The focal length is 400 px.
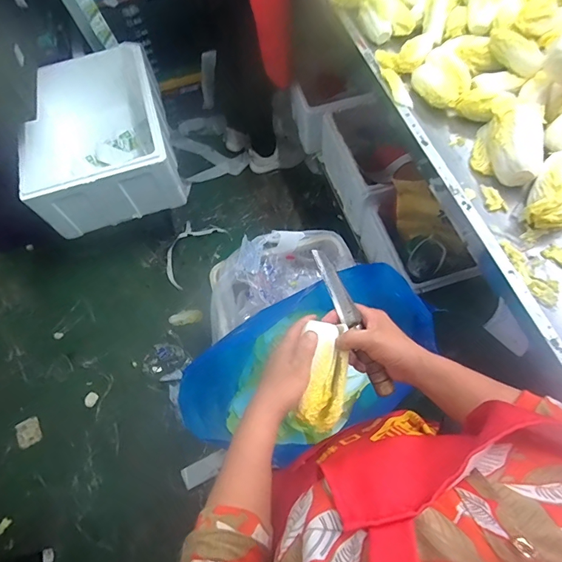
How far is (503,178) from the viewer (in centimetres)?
66.8

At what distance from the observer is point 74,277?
1.57 meters

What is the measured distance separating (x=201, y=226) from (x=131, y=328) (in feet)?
1.60

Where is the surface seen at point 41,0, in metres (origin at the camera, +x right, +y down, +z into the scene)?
(-0.785, -0.921, 1.297)

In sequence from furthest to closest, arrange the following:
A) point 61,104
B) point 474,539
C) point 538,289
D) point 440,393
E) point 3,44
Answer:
point 61,104 → point 3,44 → point 538,289 → point 440,393 → point 474,539

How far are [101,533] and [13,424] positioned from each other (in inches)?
18.56

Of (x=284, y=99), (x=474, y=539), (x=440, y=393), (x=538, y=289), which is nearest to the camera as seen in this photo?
(x=474, y=539)

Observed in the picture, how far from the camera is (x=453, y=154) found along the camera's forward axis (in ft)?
2.35

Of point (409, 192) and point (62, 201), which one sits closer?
point (409, 192)

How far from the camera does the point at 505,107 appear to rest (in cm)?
67.7

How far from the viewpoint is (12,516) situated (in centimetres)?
121.0

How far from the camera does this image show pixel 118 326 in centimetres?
147.7

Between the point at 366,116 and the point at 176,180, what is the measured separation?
628 mm

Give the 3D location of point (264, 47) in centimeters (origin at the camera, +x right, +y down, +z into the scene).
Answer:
(-4.8, -69.8, 118.0)

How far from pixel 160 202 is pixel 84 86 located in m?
0.48

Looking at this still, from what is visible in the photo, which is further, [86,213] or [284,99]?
[284,99]

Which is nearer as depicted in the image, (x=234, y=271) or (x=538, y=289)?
(x=538, y=289)

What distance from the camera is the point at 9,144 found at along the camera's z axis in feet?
4.15

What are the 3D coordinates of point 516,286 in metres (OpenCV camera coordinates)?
(0.349, 0.008, 0.586)

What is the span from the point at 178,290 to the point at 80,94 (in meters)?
0.74

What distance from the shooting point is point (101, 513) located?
1206 mm

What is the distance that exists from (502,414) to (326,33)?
50.84 inches

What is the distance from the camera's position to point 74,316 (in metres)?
1.50
